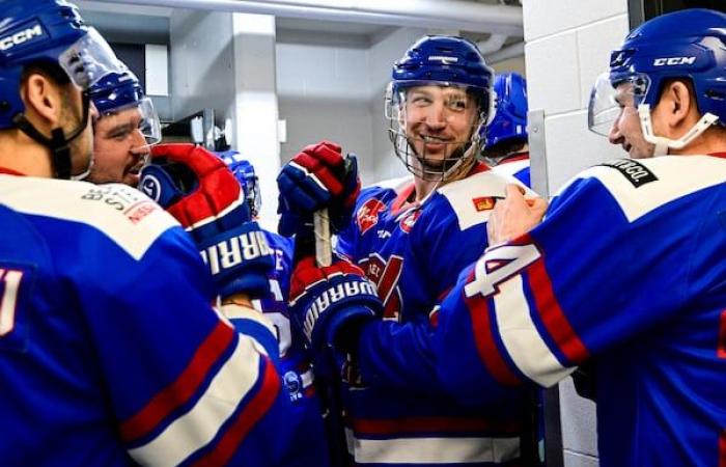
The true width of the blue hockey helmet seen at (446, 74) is 25 cm.
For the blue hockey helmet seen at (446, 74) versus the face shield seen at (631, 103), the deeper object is the blue hockey helmet.
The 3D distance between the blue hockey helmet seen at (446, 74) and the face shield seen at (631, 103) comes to 55 cm.
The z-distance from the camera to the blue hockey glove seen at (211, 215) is 219 cm.
